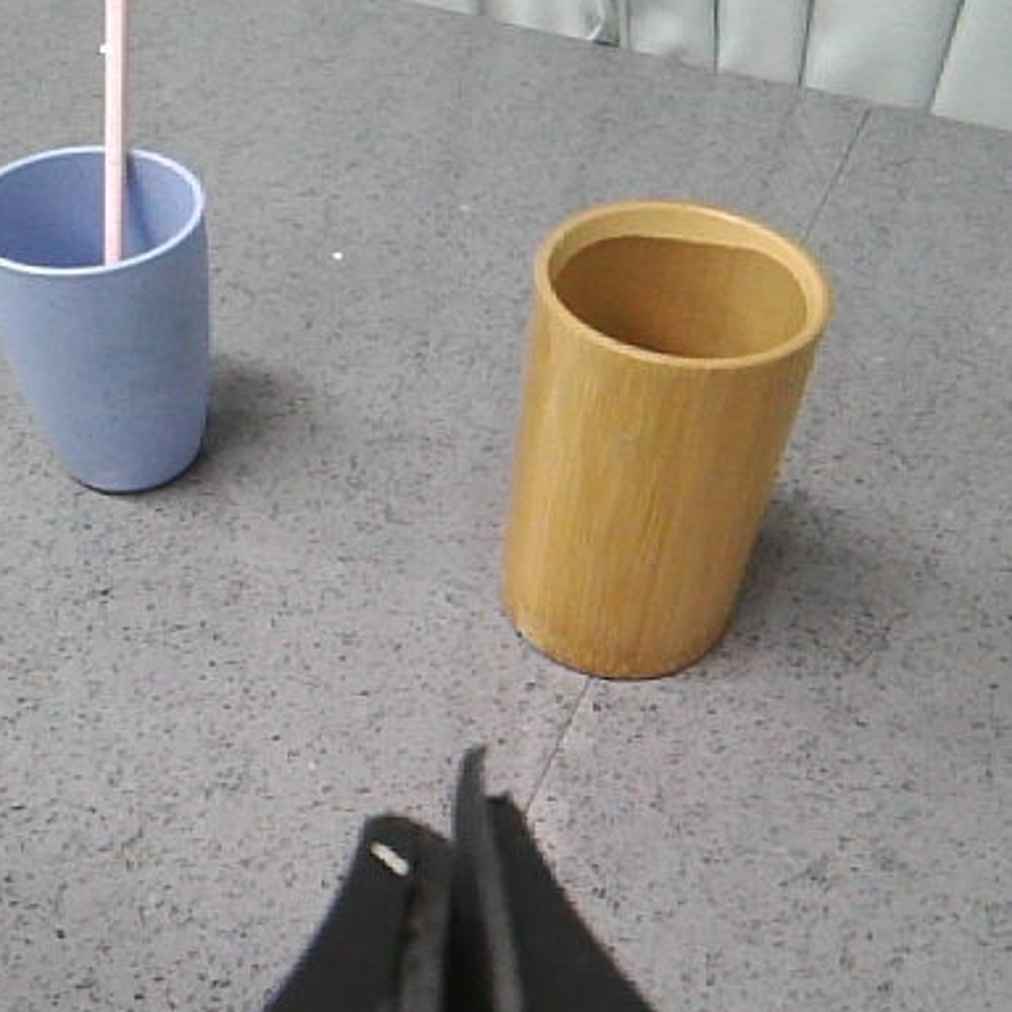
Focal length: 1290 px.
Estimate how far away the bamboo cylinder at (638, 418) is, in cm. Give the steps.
Real span ≈ 14.8 cm
Opposite edges: (559, 660), (707, 210)
Span in pixels = √((707 − 559)² + (660 − 210)²) = 474 px
Distance = focal length × real span / span in pixels = 1290 × 14.8 / 474 = 40.3 cm
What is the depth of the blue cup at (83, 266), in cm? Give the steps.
Real span ≈ 11.8 cm
Opposite edges: (79, 148), (92, 485)
Span in pixels = √((92 − 79)² + (485 − 148)²) = 337 px
Distance = focal length × real span / span in pixels = 1290 × 11.8 / 337 = 45.2 cm
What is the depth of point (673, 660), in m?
0.423
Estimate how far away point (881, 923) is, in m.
0.369
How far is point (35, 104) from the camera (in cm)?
69.5
